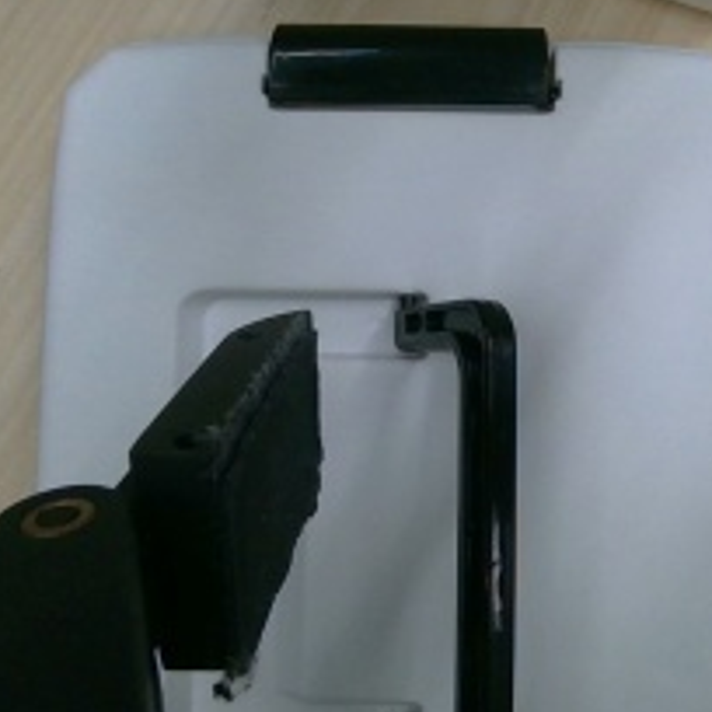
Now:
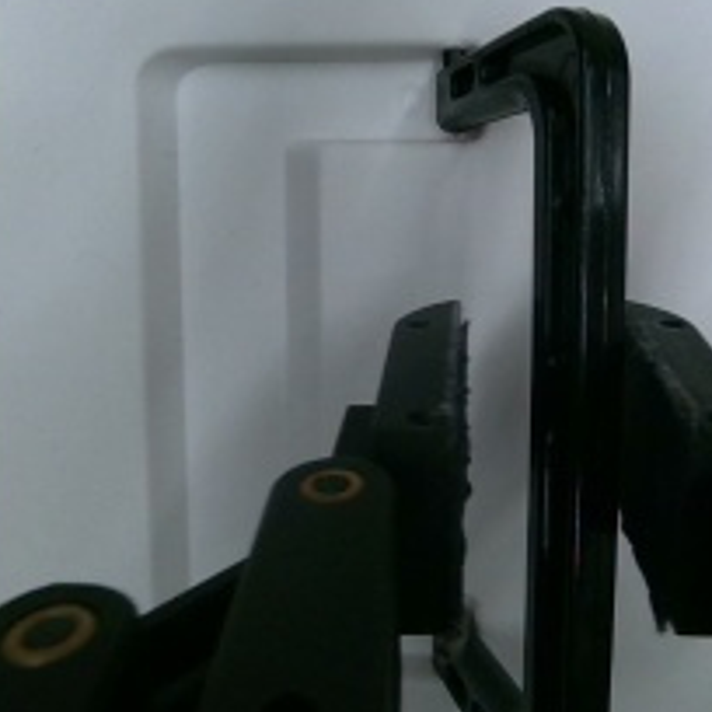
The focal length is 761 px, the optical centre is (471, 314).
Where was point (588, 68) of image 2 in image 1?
[489, 338]
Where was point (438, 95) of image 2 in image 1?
[395, 326]
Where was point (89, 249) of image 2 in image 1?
[132, 433]
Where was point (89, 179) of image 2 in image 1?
[136, 381]
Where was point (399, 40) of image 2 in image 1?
[369, 288]
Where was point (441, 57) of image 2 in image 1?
[398, 300]
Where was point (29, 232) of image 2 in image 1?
[87, 420]
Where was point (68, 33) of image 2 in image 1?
[129, 277]
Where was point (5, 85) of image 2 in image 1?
[78, 312]
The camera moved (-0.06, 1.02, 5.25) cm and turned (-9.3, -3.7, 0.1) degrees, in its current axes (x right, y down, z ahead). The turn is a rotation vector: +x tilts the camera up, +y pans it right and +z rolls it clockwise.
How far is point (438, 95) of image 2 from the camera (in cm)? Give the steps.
Match in image 1: (395, 326)
Lens distortion: small
Corrected for the turn = (395, 326) rotated by (9.3, 3.7, -0.1) degrees = (444, 202)
Disparity in y = 202 - 95 = 107 px
Pixels from centre = 202 - 314 = -112 px
Depth = (focal length × move down - pixels from centre × move ahead) / disparity = (761 × 1.02 - (-112) × 5.25) / 107 = (776.22 - (-588)) / 107 = 1364.22 / 107 = 12.7 cm
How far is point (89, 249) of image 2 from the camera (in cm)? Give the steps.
Match in image 1: (132, 433)
Lens distortion: small
Corrected for the turn = (132, 433) rotated by (9.3, 3.7, -0.1) degrees = (193, 308)
Disparity in x = 193 - 89 = 104 px
Pixels from centre = 193 - 471 = -278 px
Depth = (focal length × move right - pixels from centre × move ahead) / disparity = (761 × (-0.06) - (-278) × 5.25) / 104 = (-45.66 - (-1459.5)) / 104 = 1413.84 / 104 = 13.6 cm
